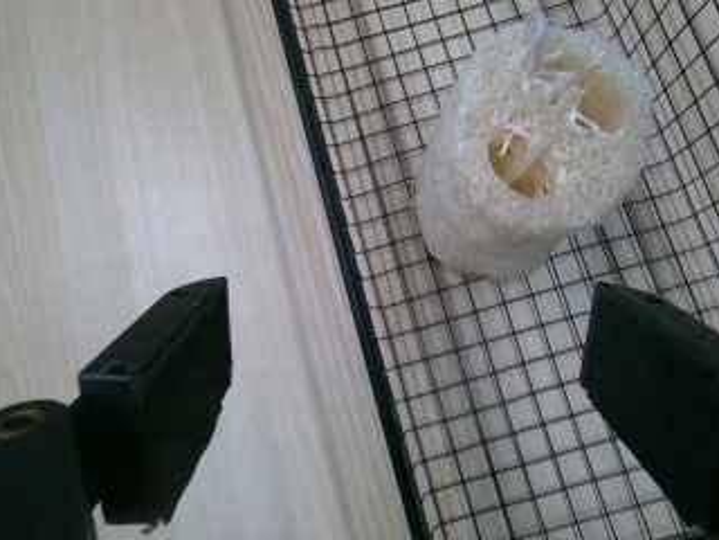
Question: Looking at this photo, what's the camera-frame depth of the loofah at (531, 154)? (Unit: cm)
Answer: 14.1 cm

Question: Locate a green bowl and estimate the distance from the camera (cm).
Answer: No green bowl visible

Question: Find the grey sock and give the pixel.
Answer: Can't see any grey sock

